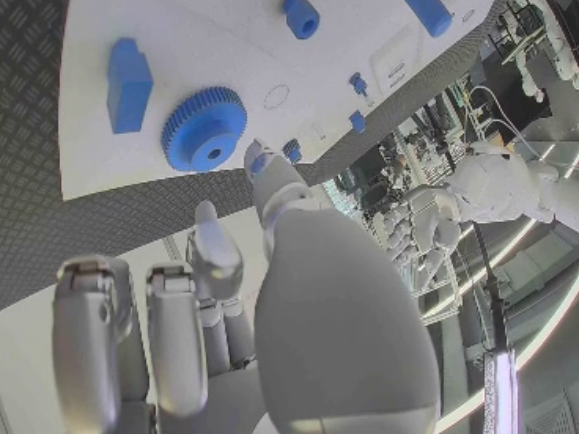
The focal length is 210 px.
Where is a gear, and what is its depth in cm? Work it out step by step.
Location: (205, 129)
Edge pixels: (174, 169), (232, 91)
Apparent size = √((232 - 174)² + (169 - 91)²) = 97 px
True size ≈ 5.6 cm
Depth = focal length × true size / apparent size = 210 × 5.6 / 97 = 12.1 cm
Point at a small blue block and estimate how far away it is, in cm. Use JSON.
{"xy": [129, 84], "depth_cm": 5.5}
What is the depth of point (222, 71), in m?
0.10
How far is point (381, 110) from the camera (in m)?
0.35
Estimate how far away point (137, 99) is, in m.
0.06
